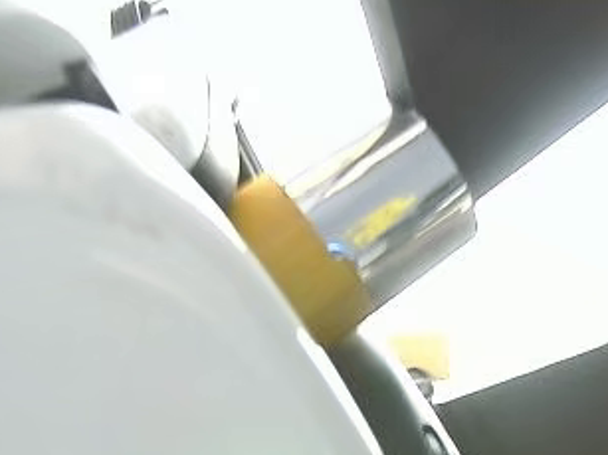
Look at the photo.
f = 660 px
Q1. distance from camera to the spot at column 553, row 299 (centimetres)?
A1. Maybe 59.4 centimetres.

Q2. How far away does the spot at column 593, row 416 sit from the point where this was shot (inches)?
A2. It's roughly 69.1 inches from the lens.

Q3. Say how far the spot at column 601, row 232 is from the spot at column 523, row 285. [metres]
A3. That's roughly 0.080 metres.

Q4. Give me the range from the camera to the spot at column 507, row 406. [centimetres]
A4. Somewhere near 179.5 centimetres.

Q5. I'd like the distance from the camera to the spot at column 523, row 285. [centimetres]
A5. Roughly 57.7 centimetres.

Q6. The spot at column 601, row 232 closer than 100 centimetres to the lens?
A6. Yes.

